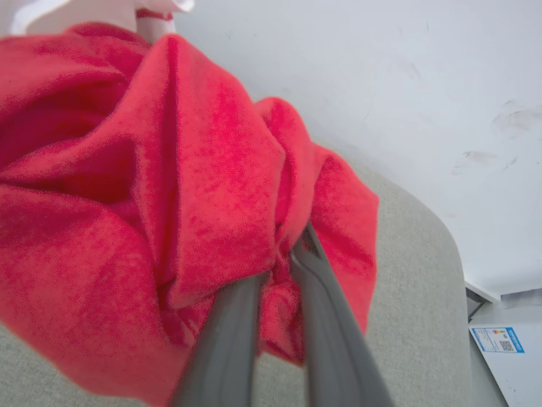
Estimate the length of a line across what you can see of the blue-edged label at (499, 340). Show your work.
True span ~ 10.3 cm
Opposite edges: (476, 340), (518, 340)
Span in pixels = 518 - 476 = 42 px
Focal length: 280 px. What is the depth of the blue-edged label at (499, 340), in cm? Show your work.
Depth = focal length * true span / span in pixels = 280 * 10.3 / 42 = 68.7 cm
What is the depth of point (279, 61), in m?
0.46
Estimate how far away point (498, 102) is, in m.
0.40
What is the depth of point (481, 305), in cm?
85.0
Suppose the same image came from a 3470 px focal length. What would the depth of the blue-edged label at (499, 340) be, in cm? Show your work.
Depth = focal length * true span / span in pixels = 3470 * 10.3 / 42 = 851.0 cm
